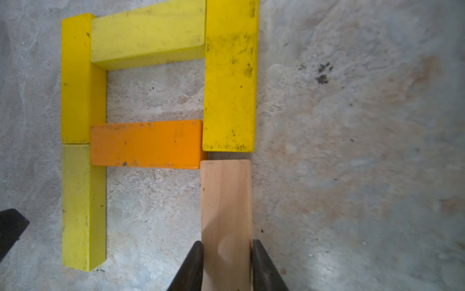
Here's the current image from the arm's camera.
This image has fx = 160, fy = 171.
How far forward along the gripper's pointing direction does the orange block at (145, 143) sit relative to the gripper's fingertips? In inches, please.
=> 1.4 inches.
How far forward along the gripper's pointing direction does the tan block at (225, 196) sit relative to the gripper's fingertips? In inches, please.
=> 0.4 inches.
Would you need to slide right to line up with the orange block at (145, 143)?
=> No.
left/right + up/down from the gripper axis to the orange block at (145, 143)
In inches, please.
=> 2.1 inches to the left and 1.8 inches up.
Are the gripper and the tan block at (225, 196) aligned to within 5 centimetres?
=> Yes.
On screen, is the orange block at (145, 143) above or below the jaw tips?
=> Above.
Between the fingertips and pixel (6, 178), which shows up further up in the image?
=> Pixel (6, 178).
